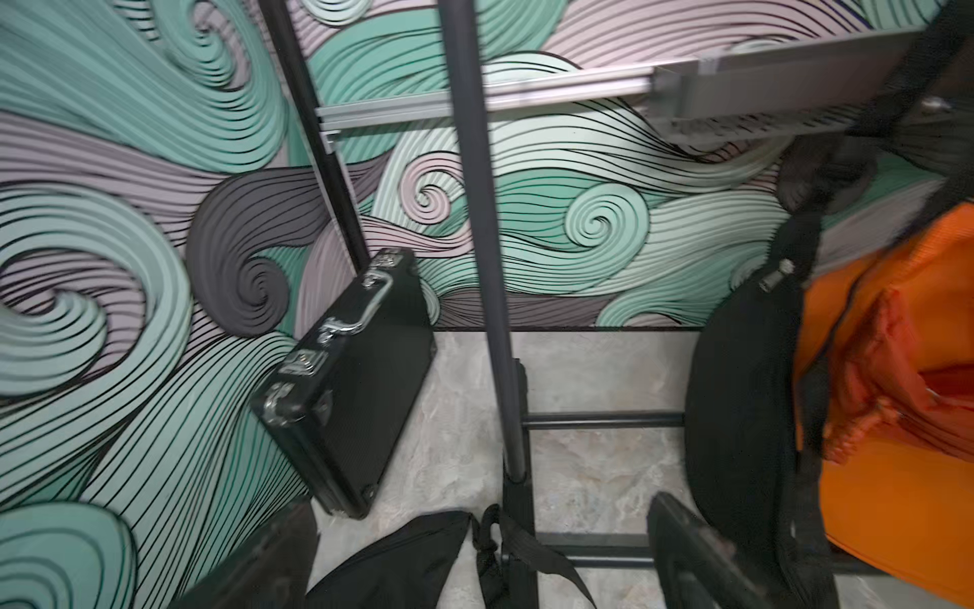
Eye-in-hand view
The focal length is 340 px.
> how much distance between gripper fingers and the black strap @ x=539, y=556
0.320 m
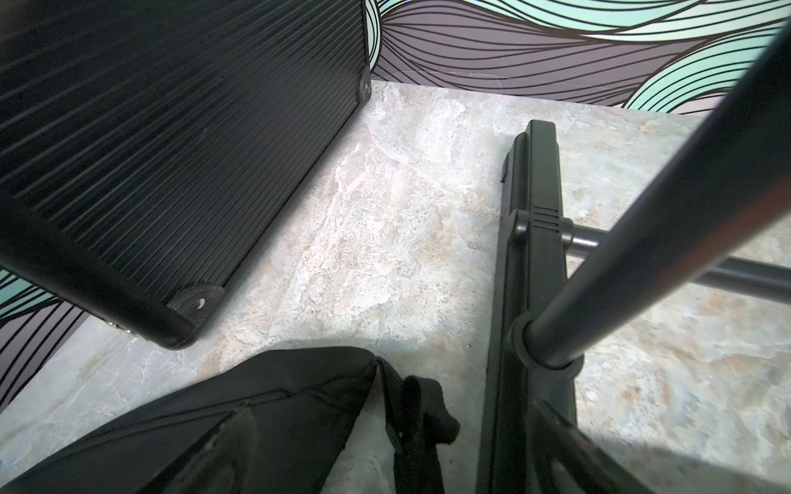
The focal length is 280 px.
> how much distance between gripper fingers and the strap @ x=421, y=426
0.047 m
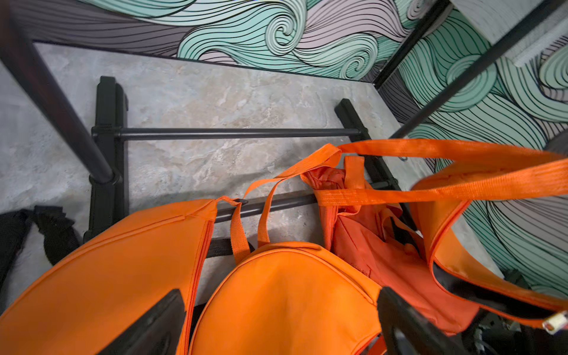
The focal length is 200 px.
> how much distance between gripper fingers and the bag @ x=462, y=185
0.234 m
